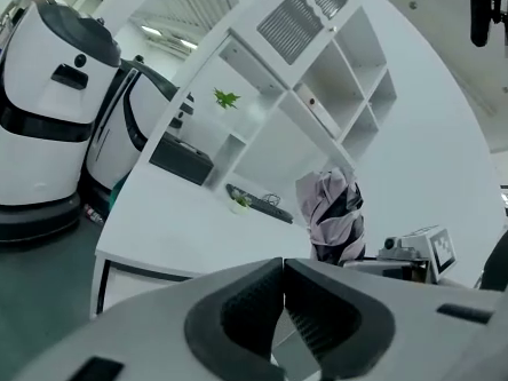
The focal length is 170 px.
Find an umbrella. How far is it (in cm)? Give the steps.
Pixel: (331, 216)
Edges: (322, 170), (345, 261)
Size in pixels = sqrt((345 - 322)^2 + (261 - 170)^2) = 94 px
Real size ≈ 10.7 cm
Depth = focal length * real size / size in pixels = 170 * 10.7 / 94 = 19.4 cm
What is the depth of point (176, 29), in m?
3.013
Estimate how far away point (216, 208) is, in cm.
56.0
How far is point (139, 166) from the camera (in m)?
0.435
